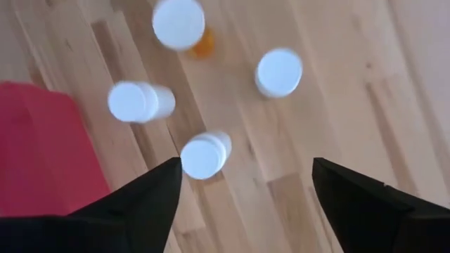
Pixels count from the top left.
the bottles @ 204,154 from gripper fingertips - 9.5 cm.
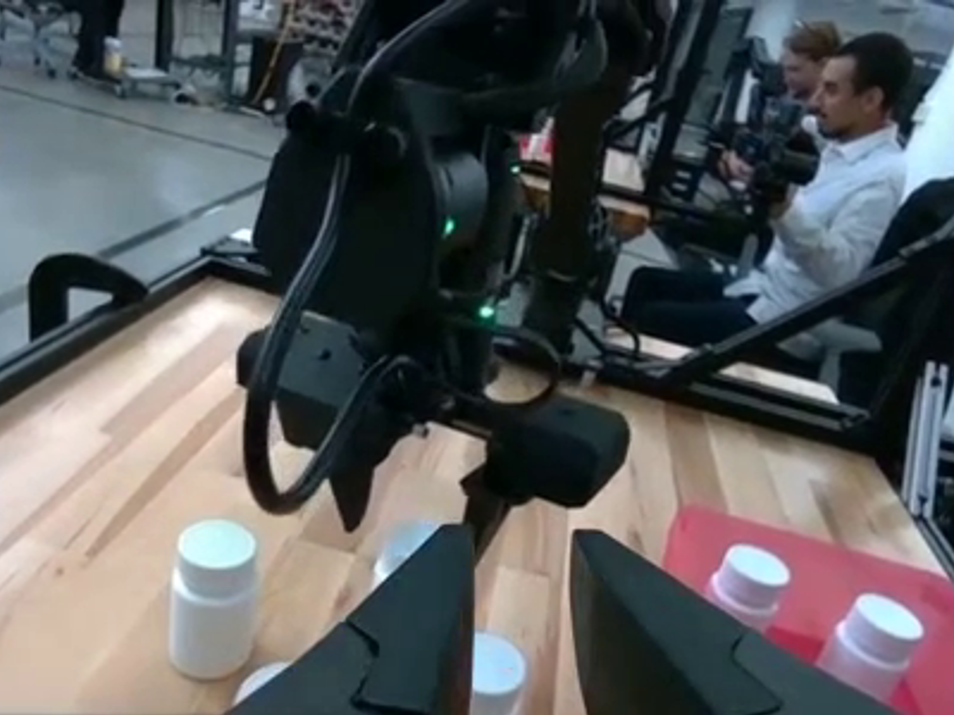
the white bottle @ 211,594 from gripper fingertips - 27.7 cm.
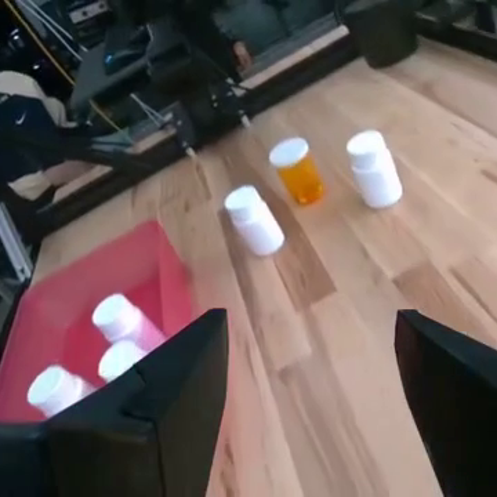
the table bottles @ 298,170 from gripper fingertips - 39.4 cm.
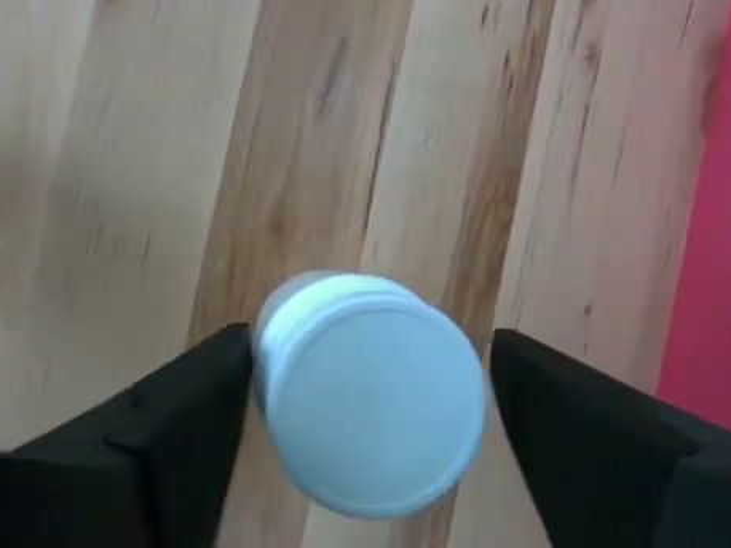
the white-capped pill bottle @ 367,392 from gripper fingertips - 3.0 cm.
